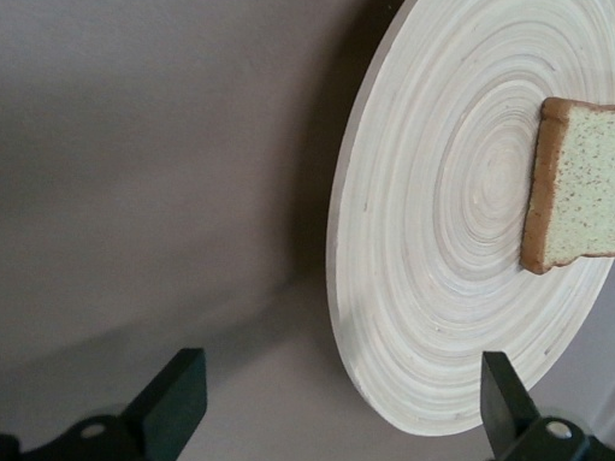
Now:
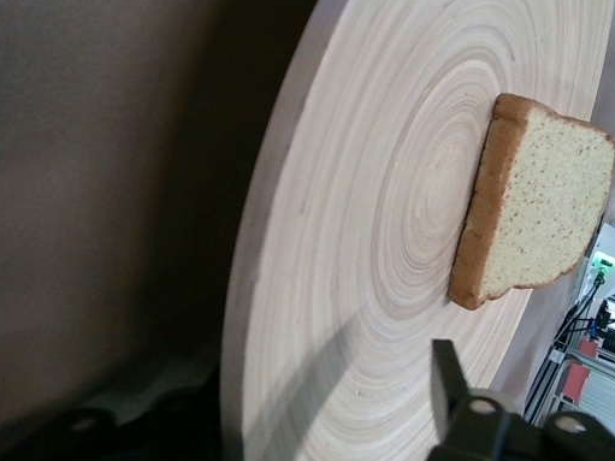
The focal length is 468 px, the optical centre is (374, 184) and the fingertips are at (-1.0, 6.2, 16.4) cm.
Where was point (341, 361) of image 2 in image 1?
[418, 304]
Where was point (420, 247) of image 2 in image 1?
[483, 226]
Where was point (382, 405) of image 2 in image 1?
[462, 342]
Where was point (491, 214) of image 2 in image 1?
[547, 196]
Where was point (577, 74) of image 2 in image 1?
out of view
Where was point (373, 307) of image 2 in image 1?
[444, 270]
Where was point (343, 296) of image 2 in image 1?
[414, 261]
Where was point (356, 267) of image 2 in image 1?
[423, 241]
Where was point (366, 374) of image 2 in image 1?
[443, 318]
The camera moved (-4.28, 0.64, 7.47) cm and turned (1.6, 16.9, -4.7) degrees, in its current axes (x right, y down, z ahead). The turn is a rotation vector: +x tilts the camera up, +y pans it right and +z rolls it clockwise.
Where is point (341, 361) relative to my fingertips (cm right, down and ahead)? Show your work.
Match in image 1: (418, 304)
Lens distortion: small
Corrected for the turn = (418, 304) rotated by (-1.6, -16.9, 4.7) degrees = (268, 318)
Parallax in x = 268 − 341 = -73 px
Pixels from centre = 268 − 374 = -106 px
Depth = (focal length × move right − pixels from centre × move ahead) / parallax = (468 × (-4.28) − (-106) × 7.47) / (-73) = (-2003.04 − (-791.82)) / (-73) = -1211.22 / (-73) = 16.6 cm
Right of the camera = (x − centre x) × depth / focal length = (341 − 374) × 16.6 / 468 = -1.2 cm
Down from the camera = (y − centre y) × depth / focal length = (361 − 184) × 16.6 / 468 = 6.3 cm
From the fingertips = (right, down, depth) − fingertips = (-1.2, 6.3, 16.6) − (-1.0, 6.2, 16.4) = (-0.2, 0.1, 0.2) cm
If I closed now, would that point be between the fingertips? yes
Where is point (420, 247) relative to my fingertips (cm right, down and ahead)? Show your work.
Match in image 1: (483, 226)
Lens distortion: small
Corrected for the turn = (483, 226) rotated by (-1.6, -16.9, 4.7) degrees = (339, 241)
Parallax in x = 339 − 420 = -81 px
Pixels from centre = 339 − 374 = -35 px
Depth = (focal length × move right − pixels from centre × move ahead) / parallax = (468 × (-4.28) − (-35) × 7.47) / (-81) = (-2003.04 − (-261.45)) / (-81) = -1741.59 / (-81) = 21.5 cm
Right of the camera = (x − centre x) × depth / focal length = (420 − 374) × 21.5 / 468 = 2.1 cm
Down from the camera = (y − centre y) × depth / focal length = (247 − 184) × 21.5 / 468 = 2.9 cm
From the fingertips = (right, down, depth) − fingertips = (2.1, 2.9, 21.5) − (-1.0, 6.2, 16.4) = (3.1, -3.3, 5.1) cm
If I closed now, would that point be between the fingertips? no
